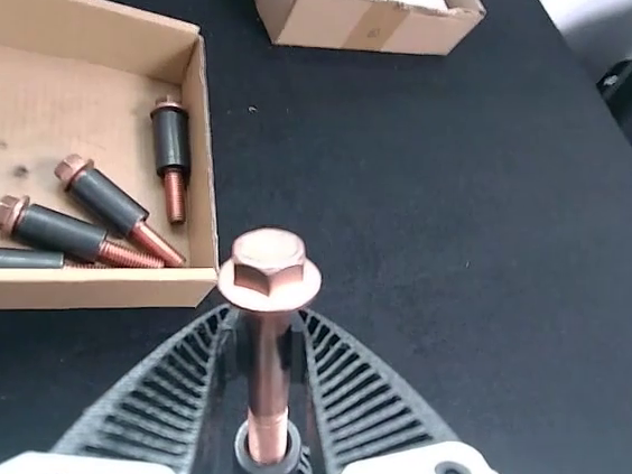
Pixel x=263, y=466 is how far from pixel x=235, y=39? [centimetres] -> 28.5 centimetres or so.
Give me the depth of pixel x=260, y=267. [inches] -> It's about 4.3 inches away.
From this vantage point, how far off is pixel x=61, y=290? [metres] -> 0.199 metres from the camera.
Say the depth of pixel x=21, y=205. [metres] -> 0.222 metres, roughly.
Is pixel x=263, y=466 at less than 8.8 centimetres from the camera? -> Nope.
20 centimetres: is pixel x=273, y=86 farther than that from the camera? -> Yep.
